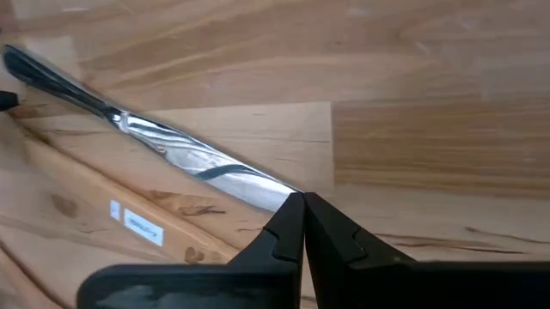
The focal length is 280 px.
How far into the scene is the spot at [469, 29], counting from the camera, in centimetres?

7.7 cm

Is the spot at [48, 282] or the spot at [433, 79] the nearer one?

the spot at [433, 79]

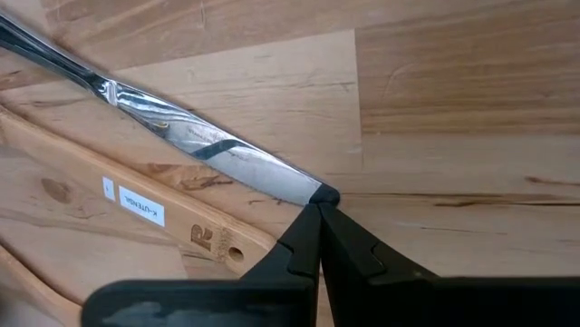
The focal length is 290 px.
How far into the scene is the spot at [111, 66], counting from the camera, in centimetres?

12.9 cm

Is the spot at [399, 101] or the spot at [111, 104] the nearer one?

the spot at [399, 101]

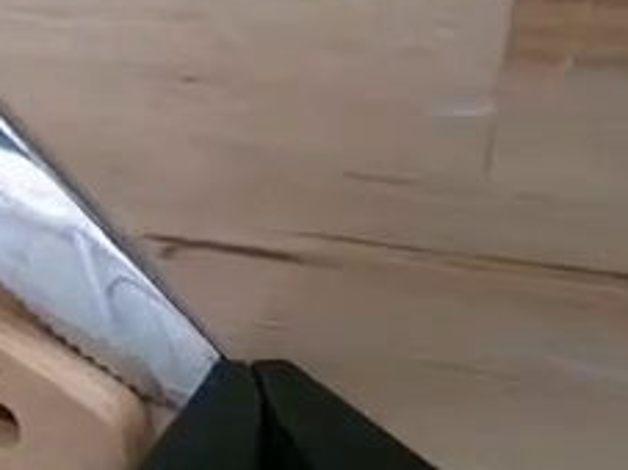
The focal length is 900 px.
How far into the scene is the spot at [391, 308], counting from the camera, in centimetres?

8.9 cm

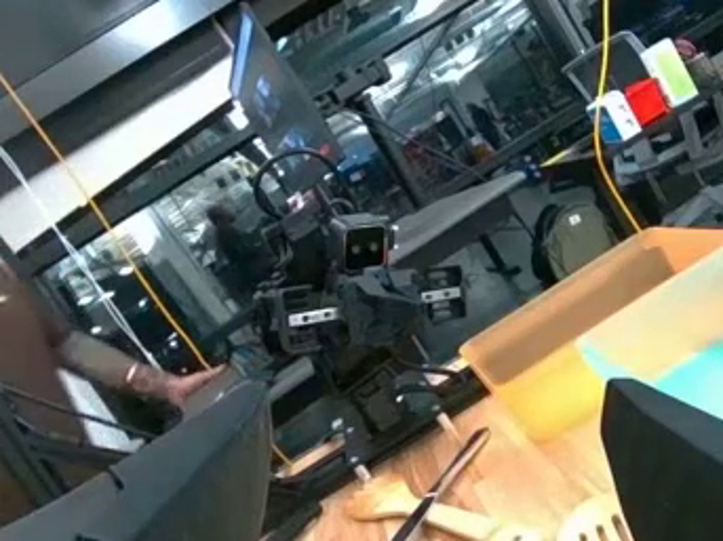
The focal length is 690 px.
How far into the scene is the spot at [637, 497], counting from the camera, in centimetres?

9.2 cm

